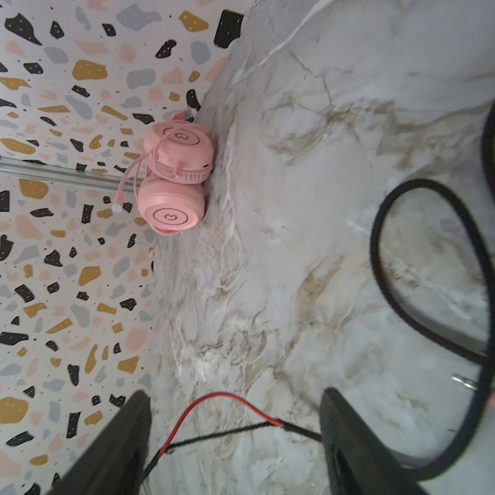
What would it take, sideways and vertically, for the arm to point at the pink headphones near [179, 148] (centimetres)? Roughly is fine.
7 cm left, then 3 cm up
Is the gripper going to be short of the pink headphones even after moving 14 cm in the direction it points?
yes
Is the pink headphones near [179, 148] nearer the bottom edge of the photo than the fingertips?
no
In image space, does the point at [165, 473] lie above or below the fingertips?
below
